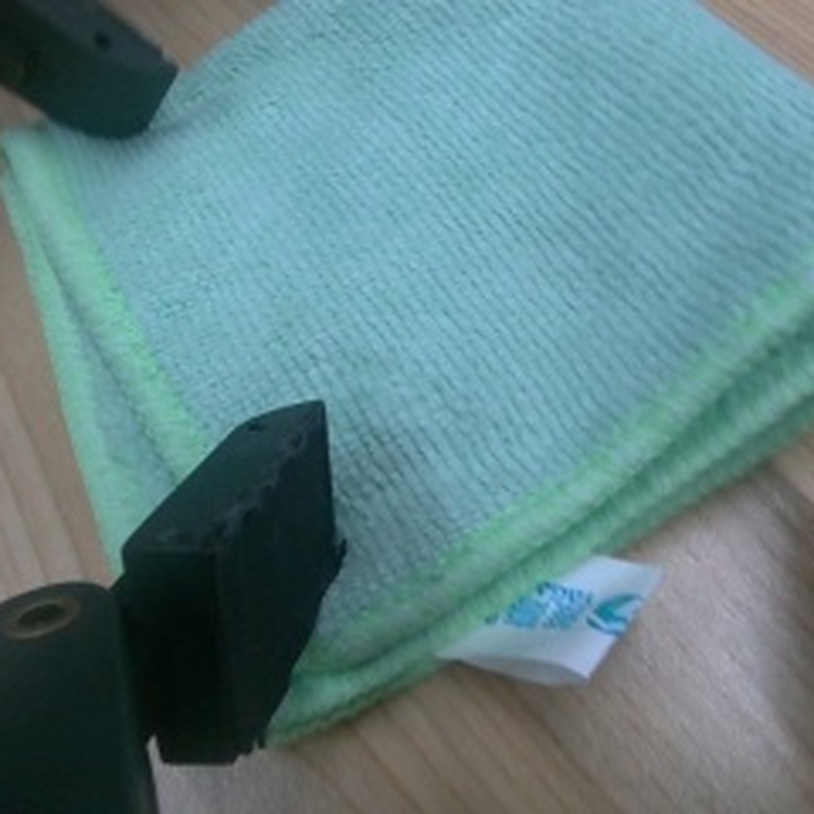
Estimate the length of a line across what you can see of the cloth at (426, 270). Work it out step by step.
Real span ≈ 10.8 cm
Endpoints: (89, 483), (764, 59)
Apparent span = √((764 - 89)² + (483 - 59)²) = 797 px
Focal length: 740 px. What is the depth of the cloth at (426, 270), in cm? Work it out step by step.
Depth = focal length · real span / apparent span = 740 · 10.8 / 797 = 10.0 cm
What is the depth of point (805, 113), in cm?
9.4
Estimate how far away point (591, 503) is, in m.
0.090
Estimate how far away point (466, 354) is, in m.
0.099
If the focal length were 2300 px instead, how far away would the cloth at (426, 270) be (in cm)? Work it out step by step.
Depth = focal length · real span / apparent span = 2300 · 10.8 / 797 = 31.2 cm
